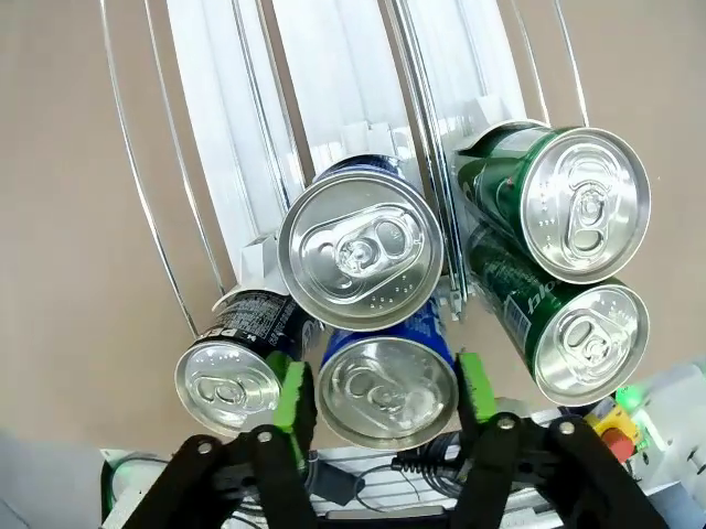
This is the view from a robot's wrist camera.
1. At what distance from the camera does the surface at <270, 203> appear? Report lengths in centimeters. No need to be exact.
26 centimeters.
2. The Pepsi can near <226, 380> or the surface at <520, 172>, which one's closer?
The surface at <520, 172>.
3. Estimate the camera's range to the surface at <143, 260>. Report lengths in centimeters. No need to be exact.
28 centimeters.
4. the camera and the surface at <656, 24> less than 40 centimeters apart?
Yes.
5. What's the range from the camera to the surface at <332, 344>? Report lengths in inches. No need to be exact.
5 inches.
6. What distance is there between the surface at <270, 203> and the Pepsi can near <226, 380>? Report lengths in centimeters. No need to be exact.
13 centimeters.
